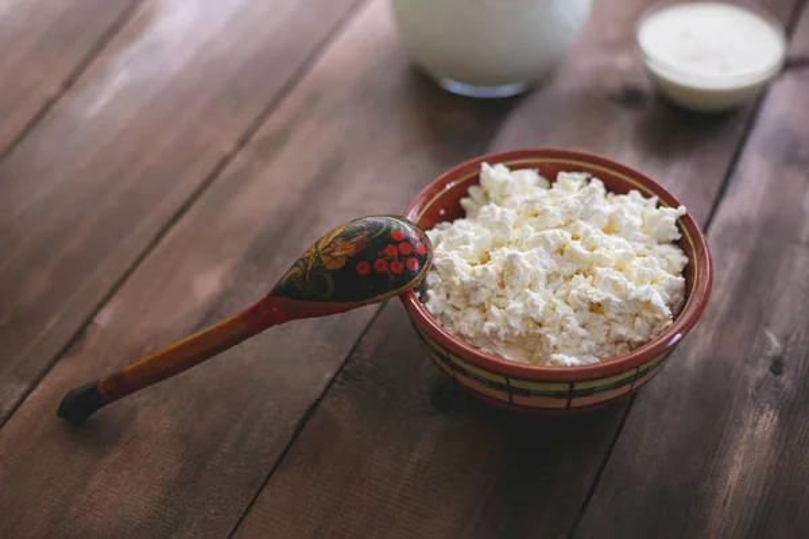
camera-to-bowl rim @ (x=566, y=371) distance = 57 cm.
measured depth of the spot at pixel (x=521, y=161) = 66 cm.
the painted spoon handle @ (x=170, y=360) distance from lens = 61 cm.
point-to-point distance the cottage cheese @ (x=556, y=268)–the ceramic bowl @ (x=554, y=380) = 6 cm.
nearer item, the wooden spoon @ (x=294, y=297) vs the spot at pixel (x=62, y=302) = The wooden spoon @ (x=294, y=297).
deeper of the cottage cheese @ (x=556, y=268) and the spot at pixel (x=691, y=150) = The spot at pixel (x=691, y=150).
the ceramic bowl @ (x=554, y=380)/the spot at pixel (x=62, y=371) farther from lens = The spot at pixel (x=62, y=371).
